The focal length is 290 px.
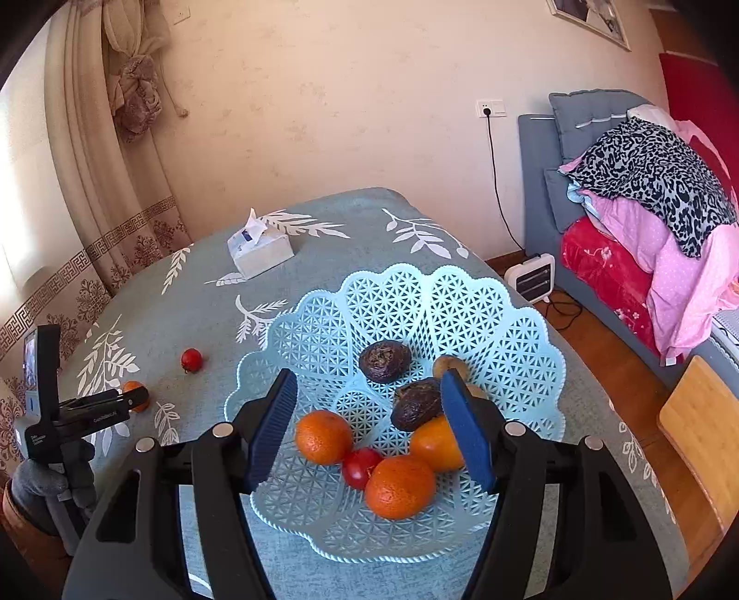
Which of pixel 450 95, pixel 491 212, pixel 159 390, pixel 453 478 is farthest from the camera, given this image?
pixel 491 212

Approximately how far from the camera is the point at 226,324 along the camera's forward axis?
1.118ft

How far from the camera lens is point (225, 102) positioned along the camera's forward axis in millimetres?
851

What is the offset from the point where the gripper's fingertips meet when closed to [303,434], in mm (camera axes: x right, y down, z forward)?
(-40, 46, 31)

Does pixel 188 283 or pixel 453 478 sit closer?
pixel 453 478

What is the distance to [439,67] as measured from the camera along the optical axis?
918 mm

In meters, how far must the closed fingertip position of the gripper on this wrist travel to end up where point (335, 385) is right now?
0.105

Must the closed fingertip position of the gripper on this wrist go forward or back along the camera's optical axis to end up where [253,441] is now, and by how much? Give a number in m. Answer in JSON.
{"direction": "back", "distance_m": 0.058}

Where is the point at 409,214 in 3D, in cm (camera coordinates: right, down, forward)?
(7.8, -15.9, 49.1)

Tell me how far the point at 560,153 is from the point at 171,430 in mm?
1720

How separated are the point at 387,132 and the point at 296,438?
1.226m

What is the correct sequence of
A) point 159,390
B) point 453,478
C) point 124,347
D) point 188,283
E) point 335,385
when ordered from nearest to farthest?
point 453,478
point 335,385
point 159,390
point 124,347
point 188,283

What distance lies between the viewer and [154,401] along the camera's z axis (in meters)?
0.251

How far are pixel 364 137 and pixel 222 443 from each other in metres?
1.242

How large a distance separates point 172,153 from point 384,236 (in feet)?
3.724

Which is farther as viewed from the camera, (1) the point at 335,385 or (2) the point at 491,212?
(2) the point at 491,212

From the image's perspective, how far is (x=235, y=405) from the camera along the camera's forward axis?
17.1cm

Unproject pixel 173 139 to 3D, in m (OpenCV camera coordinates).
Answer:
(-0.831, -0.708, 0.865)

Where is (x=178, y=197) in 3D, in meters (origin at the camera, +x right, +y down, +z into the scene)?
(-0.837, -0.472, 1.007)

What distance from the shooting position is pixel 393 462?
12.7 centimetres

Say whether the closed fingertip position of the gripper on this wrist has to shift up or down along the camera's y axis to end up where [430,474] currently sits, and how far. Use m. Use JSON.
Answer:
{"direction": "down", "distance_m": 0.051}

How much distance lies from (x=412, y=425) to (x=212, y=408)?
0.193 meters

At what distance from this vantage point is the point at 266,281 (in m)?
0.400

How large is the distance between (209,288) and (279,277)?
0.479 ft

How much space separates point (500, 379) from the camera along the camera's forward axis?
0.175 metres

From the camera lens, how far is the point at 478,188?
1.272 m

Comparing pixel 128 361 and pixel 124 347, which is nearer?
pixel 128 361
